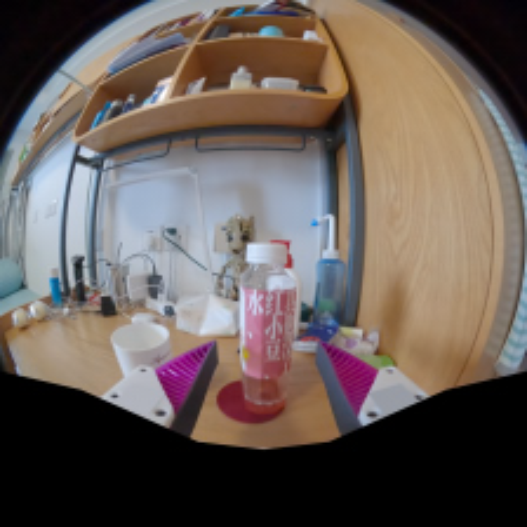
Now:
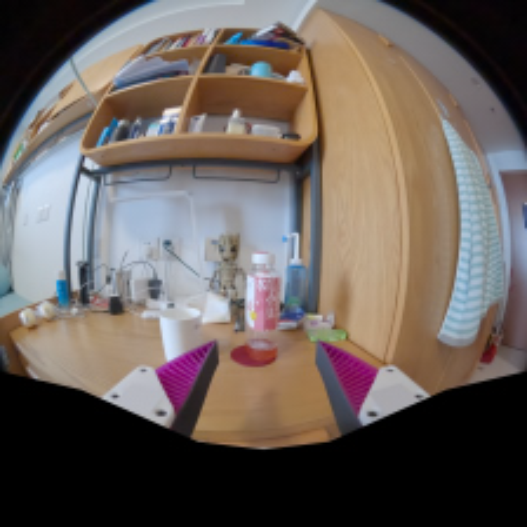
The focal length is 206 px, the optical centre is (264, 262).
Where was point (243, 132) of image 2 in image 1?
[250, 87]
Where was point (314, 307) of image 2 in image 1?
[352, 317]
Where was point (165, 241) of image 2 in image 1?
[169, 229]
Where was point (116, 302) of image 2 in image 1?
[107, 302]
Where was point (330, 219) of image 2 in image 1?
[377, 195]
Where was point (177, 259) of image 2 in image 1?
[181, 251]
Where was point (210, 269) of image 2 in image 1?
[220, 262]
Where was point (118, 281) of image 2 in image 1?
[113, 277]
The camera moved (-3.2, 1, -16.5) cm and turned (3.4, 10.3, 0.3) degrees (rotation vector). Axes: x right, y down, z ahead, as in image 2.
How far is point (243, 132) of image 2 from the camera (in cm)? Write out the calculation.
Same point in image 1: (250, 87)
Lens distortion: too large to triangulate
Depth ≈ 49.1 cm
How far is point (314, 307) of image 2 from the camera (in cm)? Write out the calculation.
Same point in image 1: (352, 317)
Lens distortion: too large to triangulate
Depth ≈ 60.2 cm
